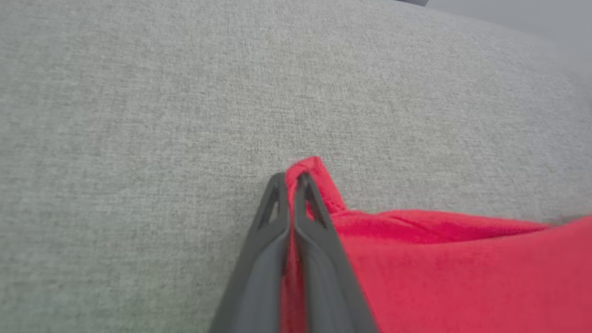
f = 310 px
closer: point (303, 91) or point (79, 136) = point (79, 136)
point (178, 16) distance from lens = 16.3 cm
closer: point (221, 80) or point (525, 131) = point (221, 80)
point (312, 110) distance to camera = 14.7 cm
depth at point (461, 105) = 17.6 cm
straight-line distance point (221, 80) to point (461, 105) = 13.5 cm
